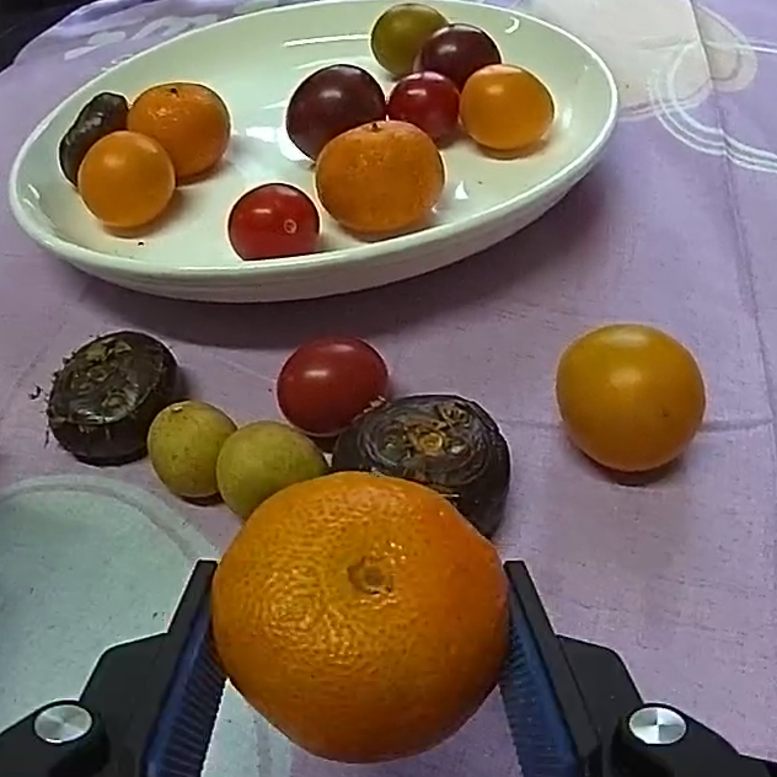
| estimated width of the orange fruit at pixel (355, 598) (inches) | 1.7 |
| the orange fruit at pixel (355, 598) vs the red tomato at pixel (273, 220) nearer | orange fruit |
